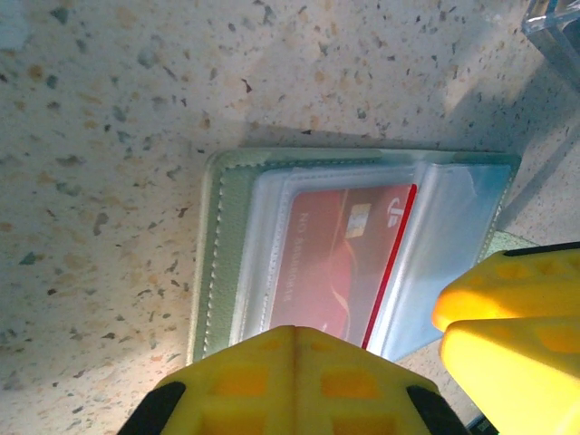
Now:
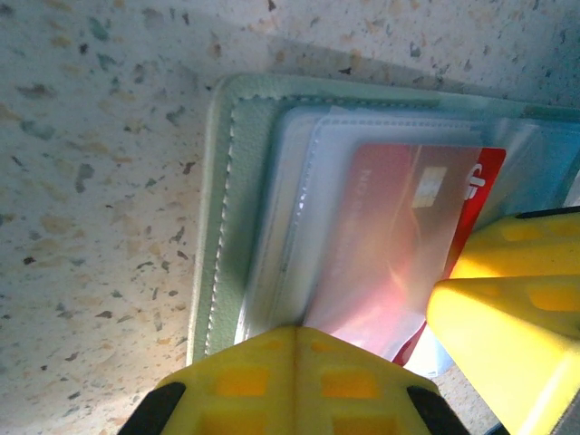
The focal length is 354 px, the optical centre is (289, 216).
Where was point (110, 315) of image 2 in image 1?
[113, 336]
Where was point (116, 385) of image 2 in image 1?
[114, 399]
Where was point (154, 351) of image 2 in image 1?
[148, 367]
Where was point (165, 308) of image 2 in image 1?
[159, 329]
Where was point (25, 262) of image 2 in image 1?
[49, 293]
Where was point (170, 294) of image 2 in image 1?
[164, 316]
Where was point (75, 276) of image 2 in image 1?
[87, 304]
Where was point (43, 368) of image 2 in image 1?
[54, 384]
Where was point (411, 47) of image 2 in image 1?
[358, 111]
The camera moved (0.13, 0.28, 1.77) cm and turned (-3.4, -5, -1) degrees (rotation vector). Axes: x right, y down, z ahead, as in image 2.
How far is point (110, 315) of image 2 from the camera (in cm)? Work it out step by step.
Same point in image 1: (113, 336)
Lens distortion: small
Without the rotation = (113, 336) rotated by (3.4, 5, 1) degrees = (151, 306)
Shift in x = 151 - 110 = 41 px
Pixels from centre = 151 - 289 = -138 px
Depth = (focal length * move right - pixels from centre * move ahead) / shift = (354 * 0.13 - (-138) * 1.77) / 41 = (46.02 - (-244.26)) / 41 = 290.28 / 41 = 7.1 cm
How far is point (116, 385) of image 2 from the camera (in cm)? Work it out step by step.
Same point in image 1: (114, 399)
Lens distortion: small
Without the rotation = (114, 399) rotated by (3.4, 5, 1) degrees = (152, 364)
Shift in x = 152 - 116 = 36 px
Pixels from centre = 152 - 289 = -137 px
Depth = (focal length * move right - pixels from centre * move ahead) / shift = (354 * 0.13 - (-137) * 1.77) / 36 = (46.02 - (-242.49)) / 36 = 288.51 / 36 = 8.0 cm
